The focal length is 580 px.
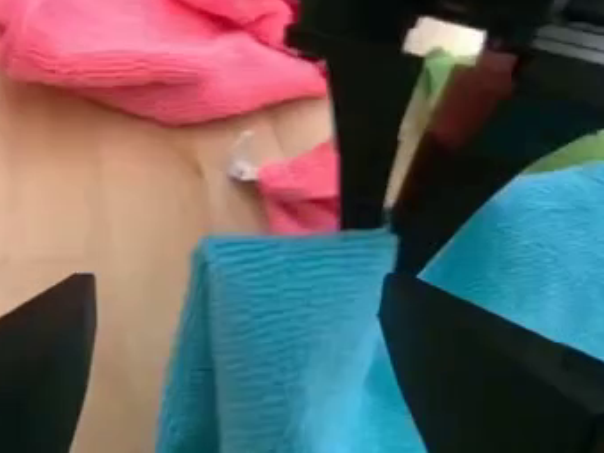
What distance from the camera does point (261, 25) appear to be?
1.028 feet

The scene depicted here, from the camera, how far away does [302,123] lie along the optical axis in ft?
1.029

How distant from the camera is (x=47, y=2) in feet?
0.766

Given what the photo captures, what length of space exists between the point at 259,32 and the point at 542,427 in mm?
277

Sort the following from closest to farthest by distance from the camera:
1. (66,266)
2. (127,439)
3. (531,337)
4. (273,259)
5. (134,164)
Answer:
(531,337)
(273,259)
(127,439)
(66,266)
(134,164)

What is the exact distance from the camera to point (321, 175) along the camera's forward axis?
27.9cm

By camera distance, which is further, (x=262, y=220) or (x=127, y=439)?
(x=262, y=220)

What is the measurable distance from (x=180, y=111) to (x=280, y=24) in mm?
89

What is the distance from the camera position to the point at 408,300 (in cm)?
10.2

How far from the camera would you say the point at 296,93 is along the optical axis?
12.20 inches

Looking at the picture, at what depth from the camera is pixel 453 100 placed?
0.145 meters

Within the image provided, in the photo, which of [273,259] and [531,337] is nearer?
[531,337]

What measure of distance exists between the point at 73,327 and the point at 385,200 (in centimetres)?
9.1

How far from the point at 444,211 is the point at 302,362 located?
5.1 centimetres

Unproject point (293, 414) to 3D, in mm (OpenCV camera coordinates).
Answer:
(-3, 43, 137)

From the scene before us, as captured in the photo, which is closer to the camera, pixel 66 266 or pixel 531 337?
pixel 531 337

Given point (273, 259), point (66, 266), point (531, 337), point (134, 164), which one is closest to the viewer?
point (531, 337)

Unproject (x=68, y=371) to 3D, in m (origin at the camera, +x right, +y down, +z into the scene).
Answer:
(-0.035, 0.022, 0.083)

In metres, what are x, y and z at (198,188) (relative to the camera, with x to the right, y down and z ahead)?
(-0.046, -0.017, 0.252)

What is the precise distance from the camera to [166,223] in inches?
9.14

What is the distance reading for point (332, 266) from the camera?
13.8 centimetres

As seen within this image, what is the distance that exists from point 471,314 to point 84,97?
0.220 metres

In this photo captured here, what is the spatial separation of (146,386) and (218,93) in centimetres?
14.8
